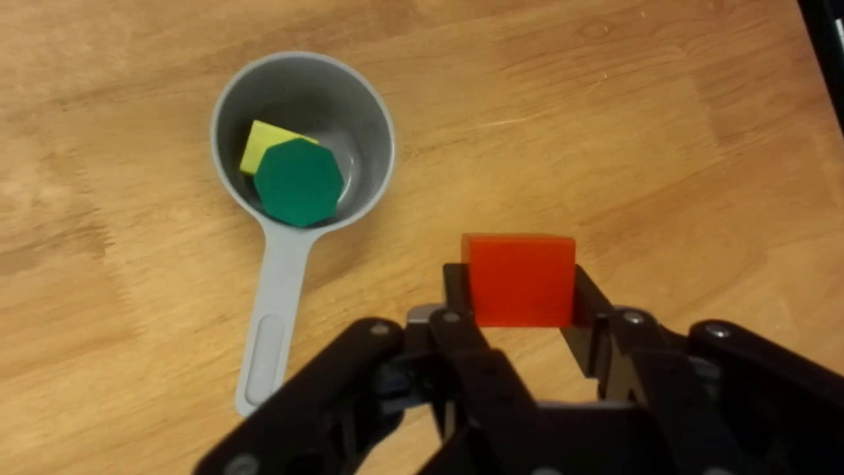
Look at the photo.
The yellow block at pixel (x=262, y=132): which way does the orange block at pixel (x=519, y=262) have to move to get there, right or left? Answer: left
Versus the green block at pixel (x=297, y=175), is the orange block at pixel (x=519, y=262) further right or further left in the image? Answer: right
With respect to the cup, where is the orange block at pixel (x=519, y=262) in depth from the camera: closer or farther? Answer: closer
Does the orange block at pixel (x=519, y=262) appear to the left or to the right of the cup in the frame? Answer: right
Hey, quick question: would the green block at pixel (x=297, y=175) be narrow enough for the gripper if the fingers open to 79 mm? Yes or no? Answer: yes
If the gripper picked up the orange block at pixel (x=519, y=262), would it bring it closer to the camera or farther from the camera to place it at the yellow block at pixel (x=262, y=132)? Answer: farther
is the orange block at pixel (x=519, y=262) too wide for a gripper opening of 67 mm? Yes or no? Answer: no
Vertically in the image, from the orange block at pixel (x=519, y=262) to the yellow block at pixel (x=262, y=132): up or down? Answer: up
